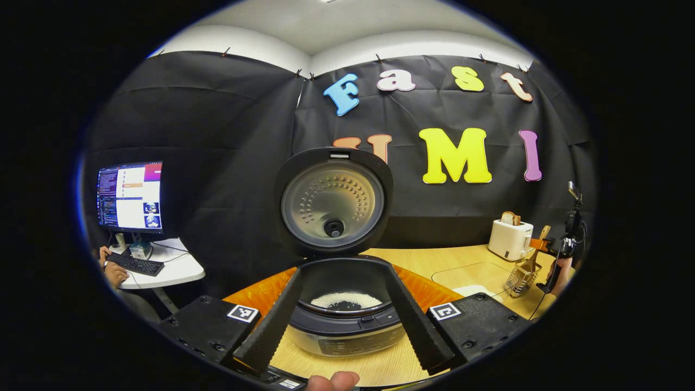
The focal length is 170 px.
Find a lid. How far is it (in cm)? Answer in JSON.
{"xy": [334, 183], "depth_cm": 29.2}
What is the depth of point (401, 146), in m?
0.750
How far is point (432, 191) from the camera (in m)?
0.687
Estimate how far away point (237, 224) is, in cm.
76.2
